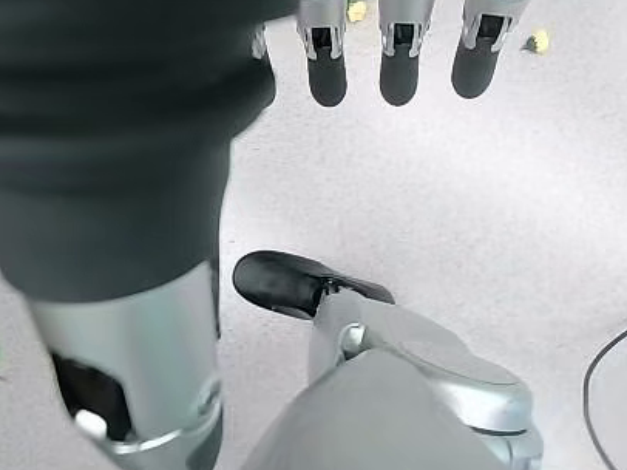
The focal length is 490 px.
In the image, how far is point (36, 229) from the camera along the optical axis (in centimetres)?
6.3

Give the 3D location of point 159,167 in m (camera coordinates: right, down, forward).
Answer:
(-0.019, -0.009, 0.062)

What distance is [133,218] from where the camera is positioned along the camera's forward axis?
0.213ft

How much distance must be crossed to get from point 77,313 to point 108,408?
2.1 cm

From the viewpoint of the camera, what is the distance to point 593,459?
0.546m

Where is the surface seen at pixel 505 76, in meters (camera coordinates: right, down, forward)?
(0.230, -0.190, 0.567)

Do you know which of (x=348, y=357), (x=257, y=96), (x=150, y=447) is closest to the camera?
(x=257, y=96)

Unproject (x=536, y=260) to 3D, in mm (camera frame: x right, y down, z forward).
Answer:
(260, 30, 557)

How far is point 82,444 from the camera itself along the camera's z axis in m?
0.564

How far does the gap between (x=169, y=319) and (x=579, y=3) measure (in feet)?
2.182

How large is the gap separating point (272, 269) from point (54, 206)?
48.0cm

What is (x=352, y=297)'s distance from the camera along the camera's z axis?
1.225 ft

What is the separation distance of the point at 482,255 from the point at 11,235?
549 millimetres

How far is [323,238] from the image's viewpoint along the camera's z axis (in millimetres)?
568

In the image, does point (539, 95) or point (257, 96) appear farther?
point (539, 95)

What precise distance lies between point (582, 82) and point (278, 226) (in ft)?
1.314

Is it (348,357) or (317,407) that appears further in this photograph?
(348,357)

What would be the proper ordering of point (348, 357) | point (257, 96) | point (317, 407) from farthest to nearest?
point (348, 357)
point (317, 407)
point (257, 96)

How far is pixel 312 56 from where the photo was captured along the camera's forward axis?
0.565ft

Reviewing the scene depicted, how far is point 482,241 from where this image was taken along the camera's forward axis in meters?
0.560

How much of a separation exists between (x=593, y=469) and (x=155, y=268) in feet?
2.092

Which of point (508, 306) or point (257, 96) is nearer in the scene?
point (257, 96)

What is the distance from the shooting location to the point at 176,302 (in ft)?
0.248
